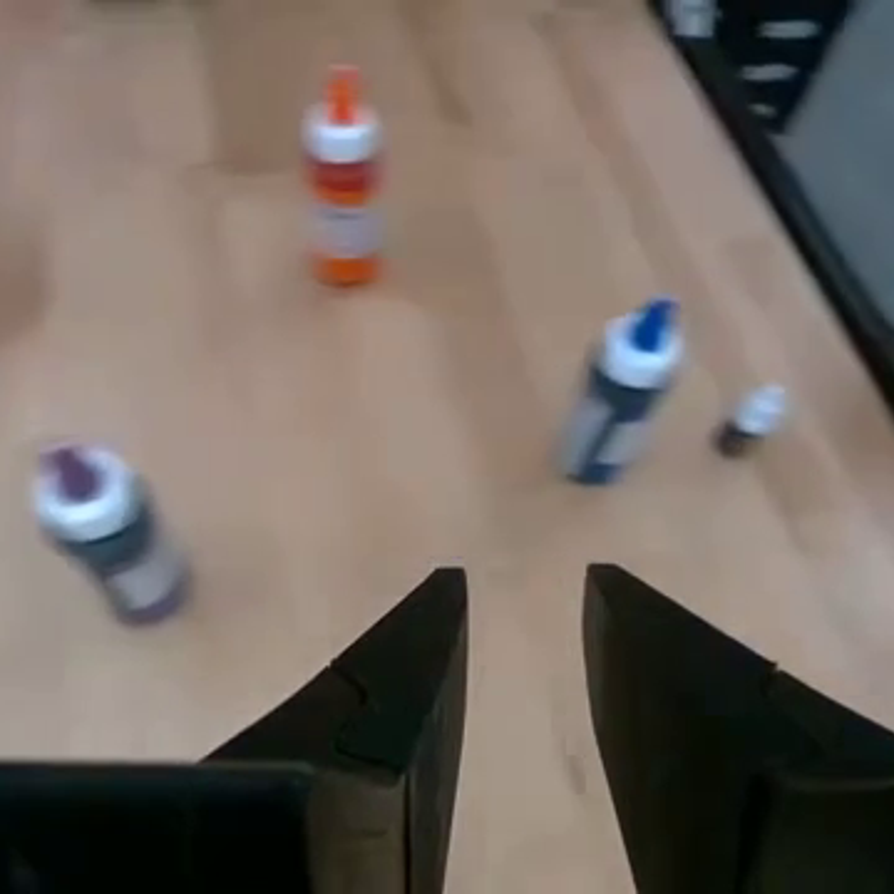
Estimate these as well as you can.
[request] Seen from the reverse side of a transparent slide of this photo, which side of the blue-capped bottle @ column 636, row 351 is the purple bottle @ column 90, row 495 on: left or right?
A. left B. right
[reply] B
[request] If you stood facing the lens, would the purple bottle @ column 90, row 495 be on your right compared to the blue-capped bottle @ column 636, row 351?
A. no B. yes
[reply] B
